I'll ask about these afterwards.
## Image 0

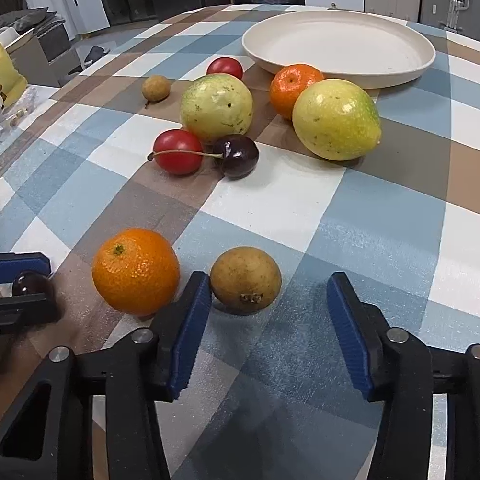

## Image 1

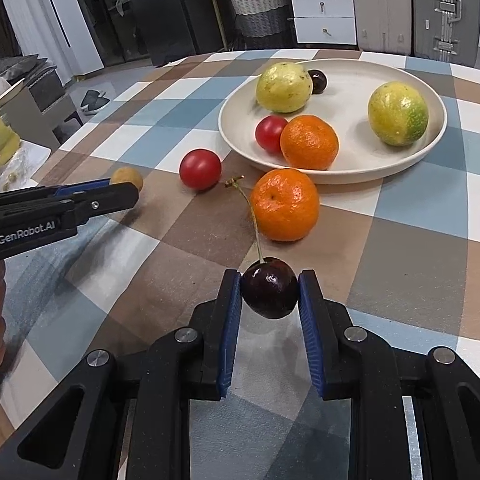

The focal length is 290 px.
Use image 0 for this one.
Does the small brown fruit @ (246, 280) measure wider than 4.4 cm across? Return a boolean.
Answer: False
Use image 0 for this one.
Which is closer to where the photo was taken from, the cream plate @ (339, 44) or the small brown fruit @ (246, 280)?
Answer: Looks like the small brown fruit.
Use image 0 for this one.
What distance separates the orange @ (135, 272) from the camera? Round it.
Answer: 11 cm or so.
